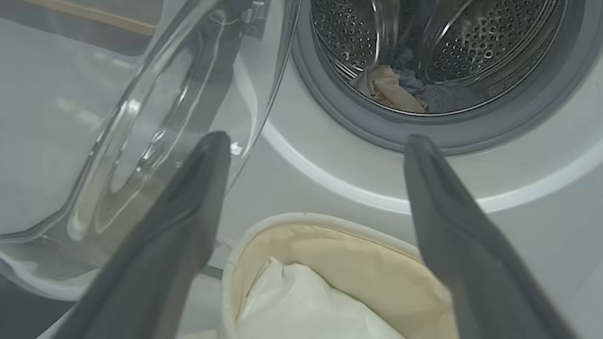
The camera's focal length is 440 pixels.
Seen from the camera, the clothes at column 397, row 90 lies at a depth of 63 cm.
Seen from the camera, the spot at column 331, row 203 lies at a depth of 59 cm.
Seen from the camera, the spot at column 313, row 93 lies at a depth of 52 cm.
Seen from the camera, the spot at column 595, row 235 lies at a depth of 53 cm.
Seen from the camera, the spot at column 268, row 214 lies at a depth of 62 cm.
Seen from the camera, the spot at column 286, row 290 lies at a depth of 60 cm.
